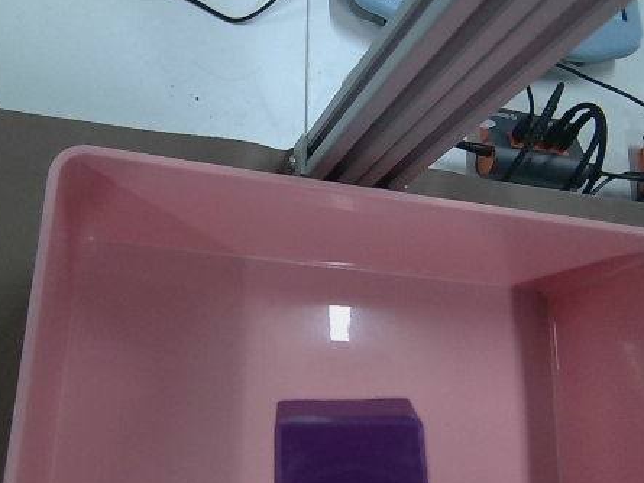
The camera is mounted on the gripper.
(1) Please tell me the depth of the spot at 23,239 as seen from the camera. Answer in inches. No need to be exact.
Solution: 14in
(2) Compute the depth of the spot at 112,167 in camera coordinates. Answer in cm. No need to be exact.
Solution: 29cm
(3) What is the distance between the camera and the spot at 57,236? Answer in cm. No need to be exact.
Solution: 28cm
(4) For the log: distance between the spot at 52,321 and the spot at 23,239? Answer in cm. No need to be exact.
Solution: 8cm
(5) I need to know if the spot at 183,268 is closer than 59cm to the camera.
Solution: yep
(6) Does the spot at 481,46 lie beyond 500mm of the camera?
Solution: nope
